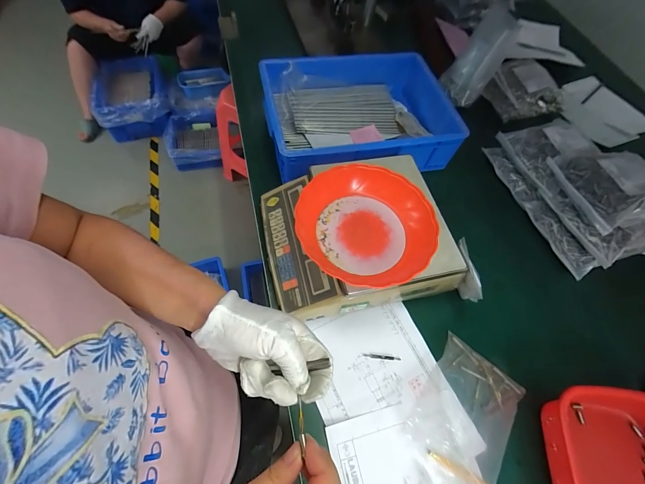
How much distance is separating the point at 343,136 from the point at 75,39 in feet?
4.00

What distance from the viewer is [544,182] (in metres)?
0.62

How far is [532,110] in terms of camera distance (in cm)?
77.3

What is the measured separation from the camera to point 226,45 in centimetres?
83.9

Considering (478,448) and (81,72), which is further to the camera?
(81,72)

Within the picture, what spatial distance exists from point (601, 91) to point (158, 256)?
3.824ft

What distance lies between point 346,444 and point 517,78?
3.008ft

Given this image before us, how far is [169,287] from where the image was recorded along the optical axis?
0.26 metres

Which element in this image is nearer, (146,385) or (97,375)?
(97,375)

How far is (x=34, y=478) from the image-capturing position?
0.14 metres

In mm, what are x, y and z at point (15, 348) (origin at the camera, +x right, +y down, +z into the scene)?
(-154, 54, 151)

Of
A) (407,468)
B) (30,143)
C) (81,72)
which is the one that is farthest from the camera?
(81,72)

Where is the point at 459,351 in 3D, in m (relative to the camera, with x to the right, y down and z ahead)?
(0.233, 0.187, 0.515)

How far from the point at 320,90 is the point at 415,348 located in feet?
1.96

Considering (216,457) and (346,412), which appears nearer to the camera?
(216,457)

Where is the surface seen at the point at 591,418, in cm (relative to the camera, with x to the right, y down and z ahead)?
(42.4, 27.7, 47.5)

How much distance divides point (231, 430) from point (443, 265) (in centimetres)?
36.8

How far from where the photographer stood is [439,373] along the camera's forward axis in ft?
1.64

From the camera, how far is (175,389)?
273 mm

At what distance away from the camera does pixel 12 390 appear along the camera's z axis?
14.6 centimetres

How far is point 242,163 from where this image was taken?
135.8 cm

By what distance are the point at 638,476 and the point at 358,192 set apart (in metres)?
0.59

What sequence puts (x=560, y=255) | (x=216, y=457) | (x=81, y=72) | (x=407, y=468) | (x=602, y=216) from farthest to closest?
(x=81, y=72) → (x=560, y=255) → (x=602, y=216) → (x=407, y=468) → (x=216, y=457)
